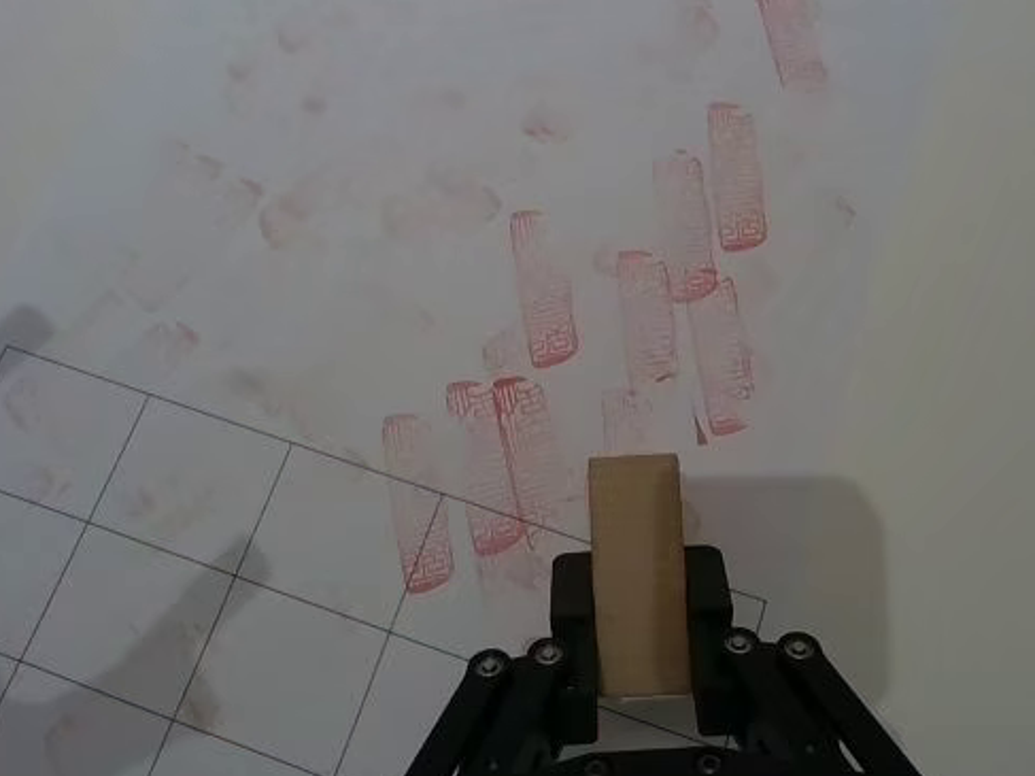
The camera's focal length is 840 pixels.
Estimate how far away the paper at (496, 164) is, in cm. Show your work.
Physical size ≈ 18.3 cm
Edge pixels: (127, 69), (867, 260)
Apparent size = √((867 - 127)² + (260 - 69)²) = 764 px
Depth = focal length · physical size / apparent size = 840 · 18.3 / 764 = 20.1 cm
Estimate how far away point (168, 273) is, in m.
0.191
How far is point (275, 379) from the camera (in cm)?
18.5
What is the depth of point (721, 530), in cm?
17.5
